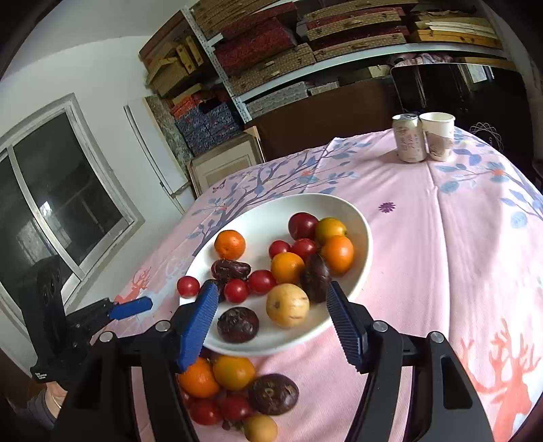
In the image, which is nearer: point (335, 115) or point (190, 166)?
point (335, 115)

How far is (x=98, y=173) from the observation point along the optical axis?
1004mm

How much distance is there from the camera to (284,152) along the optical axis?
47.90 inches

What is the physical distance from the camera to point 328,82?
979 millimetres

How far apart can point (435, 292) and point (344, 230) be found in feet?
0.41

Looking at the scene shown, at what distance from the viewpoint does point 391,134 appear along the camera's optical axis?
0.45 metres

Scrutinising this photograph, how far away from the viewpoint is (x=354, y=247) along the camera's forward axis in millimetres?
215

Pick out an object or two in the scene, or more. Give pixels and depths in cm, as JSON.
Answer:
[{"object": "paper cup", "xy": [438, 136], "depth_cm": 25.7}, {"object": "red tomato", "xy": [187, 286], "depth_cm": 24.6}, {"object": "white plate", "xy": [271, 210], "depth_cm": 34.8}, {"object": "orange", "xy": [229, 243], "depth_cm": 29.4}, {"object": "drink can", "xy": [408, 137], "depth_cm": 30.0}]

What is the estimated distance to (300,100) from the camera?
3.301 feet

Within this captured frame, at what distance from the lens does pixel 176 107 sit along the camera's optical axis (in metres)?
1.34

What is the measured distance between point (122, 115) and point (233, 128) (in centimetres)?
87.0

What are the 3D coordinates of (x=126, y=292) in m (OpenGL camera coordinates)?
(-0.352, -0.146, -0.395)

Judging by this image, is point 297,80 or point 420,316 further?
point 297,80

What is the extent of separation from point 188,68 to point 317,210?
1.55m

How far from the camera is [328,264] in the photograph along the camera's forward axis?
201 millimetres

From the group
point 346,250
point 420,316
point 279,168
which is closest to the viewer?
point 420,316

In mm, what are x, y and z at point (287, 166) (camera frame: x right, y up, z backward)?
(39, 180, -560)

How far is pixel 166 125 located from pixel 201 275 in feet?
5.18
